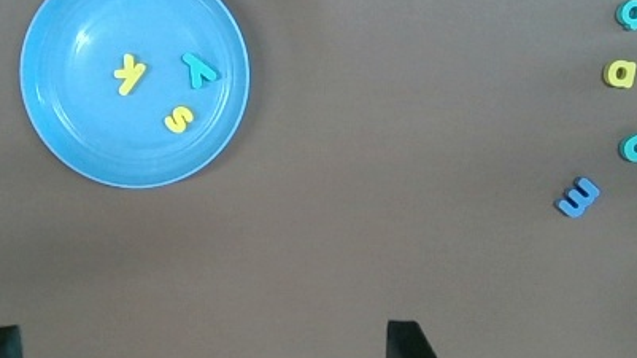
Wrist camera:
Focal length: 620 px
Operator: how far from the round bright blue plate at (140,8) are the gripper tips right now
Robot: Approximately 41.2 centimetres.
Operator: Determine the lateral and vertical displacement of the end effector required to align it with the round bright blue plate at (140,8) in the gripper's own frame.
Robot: Left 8.3 centimetres and up 11.1 centimetres.
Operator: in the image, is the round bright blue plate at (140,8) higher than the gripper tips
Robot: Yes.
